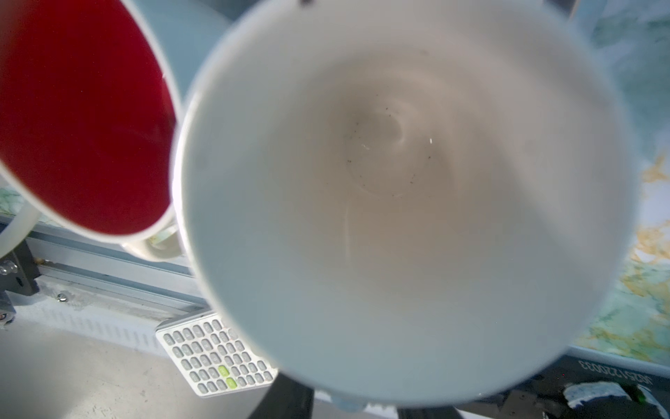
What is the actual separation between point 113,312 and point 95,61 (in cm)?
22.6

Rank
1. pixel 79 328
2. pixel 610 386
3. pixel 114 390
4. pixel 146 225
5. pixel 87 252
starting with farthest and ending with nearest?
pixel 114 390
pixel 79 328
pixel 87 252
pixel 610 386
pixel 146 225

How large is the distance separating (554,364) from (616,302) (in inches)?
2.21

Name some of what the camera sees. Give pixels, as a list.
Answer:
- light blue mug [399, 181]

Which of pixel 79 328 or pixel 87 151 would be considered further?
pixel 79 328

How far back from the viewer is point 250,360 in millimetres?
193

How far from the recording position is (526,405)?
17.6 centimetres

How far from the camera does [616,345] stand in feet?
0.536

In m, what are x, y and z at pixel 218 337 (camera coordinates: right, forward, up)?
(-0.105, 0.190, -0.101)

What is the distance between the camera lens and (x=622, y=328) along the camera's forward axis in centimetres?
15.8

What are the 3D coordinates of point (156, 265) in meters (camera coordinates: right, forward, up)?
(-0.164, 0.200, -0.048)

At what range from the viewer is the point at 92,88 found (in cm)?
10.6

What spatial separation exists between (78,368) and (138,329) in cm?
12.0

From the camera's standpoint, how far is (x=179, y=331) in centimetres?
19.6

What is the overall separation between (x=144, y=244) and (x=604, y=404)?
0.305 m

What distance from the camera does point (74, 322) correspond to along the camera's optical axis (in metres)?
0.238

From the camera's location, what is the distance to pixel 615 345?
0.163 m

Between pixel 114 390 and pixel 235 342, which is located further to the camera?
pixel 114 390
